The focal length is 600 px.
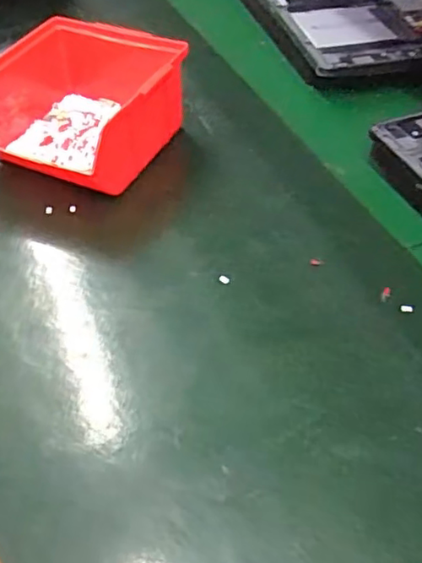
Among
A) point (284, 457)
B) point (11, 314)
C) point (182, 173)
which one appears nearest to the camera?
point (284, 457)

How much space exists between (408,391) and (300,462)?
69 mm

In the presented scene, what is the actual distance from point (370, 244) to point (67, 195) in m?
0.20

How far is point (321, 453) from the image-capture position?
284 mm

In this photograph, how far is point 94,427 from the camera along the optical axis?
293 mm

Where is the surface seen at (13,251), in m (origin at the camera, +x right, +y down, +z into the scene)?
(-0.126, -0.019, 0.371)

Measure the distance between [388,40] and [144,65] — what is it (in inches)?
9.00

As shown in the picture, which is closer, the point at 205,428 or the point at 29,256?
the point at 205,428

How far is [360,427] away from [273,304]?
0.08 m

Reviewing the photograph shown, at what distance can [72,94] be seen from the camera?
48.4 cm

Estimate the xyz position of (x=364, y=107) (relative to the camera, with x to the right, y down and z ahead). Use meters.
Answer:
(0.125, -0.143, 0.499)

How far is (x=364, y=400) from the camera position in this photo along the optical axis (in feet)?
0.99

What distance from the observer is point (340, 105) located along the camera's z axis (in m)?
0.50

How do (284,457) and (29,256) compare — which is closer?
(284,457)

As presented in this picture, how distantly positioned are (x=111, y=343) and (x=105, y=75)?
0.24m

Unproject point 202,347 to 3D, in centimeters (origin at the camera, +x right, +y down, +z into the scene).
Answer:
(-0.5, 3.5, 32.2)

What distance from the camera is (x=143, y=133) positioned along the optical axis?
1.331ft

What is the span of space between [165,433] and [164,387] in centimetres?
2.6

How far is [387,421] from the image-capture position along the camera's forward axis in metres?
0.30

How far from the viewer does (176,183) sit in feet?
1.35

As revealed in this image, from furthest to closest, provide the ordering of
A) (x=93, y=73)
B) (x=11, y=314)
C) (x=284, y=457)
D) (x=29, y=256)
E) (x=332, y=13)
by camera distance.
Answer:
(x=332, y=13)
(x=93, y=73)
(x=29, y=256)
(x=11, y=314)
(x=284, y=457)

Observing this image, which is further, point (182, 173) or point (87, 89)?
point (87, 89)

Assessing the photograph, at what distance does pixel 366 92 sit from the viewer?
0.51m
